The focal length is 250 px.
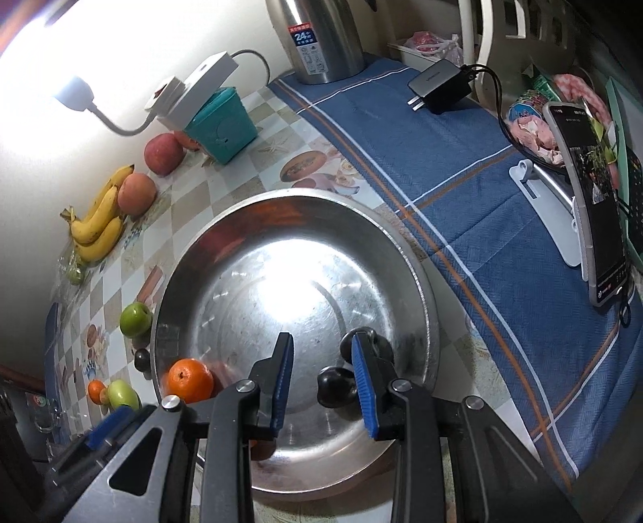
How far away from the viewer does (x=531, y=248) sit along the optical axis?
0.14 m

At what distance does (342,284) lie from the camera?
0.605ft

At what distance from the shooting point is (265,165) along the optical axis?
26.1cm

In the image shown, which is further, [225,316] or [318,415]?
[225,316]

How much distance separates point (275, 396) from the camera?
0.08 metres

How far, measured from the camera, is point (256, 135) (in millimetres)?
295

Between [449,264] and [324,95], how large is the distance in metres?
0.30

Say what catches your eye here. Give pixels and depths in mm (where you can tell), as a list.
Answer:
- teal box (221,127): 245 mm
- blue striped cloth (462,193): 180 mm
- round steel basin (418,274): 137 mm
- steel kettle (322,40)

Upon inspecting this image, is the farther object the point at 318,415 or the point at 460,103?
the point at 460,103

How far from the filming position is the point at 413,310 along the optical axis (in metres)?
0.14

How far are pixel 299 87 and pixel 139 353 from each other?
447 mm

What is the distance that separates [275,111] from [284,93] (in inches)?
2.47

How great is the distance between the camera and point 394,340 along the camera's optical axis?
0.513ft

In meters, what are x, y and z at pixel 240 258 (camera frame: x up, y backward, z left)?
(0.017, -0.220, 0.074)

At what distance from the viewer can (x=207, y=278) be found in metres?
0.22

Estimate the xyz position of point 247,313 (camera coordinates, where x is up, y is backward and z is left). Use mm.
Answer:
(-31, -201, 62)

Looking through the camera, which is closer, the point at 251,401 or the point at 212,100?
the point at 251,401

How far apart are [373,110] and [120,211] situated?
1.457 feet
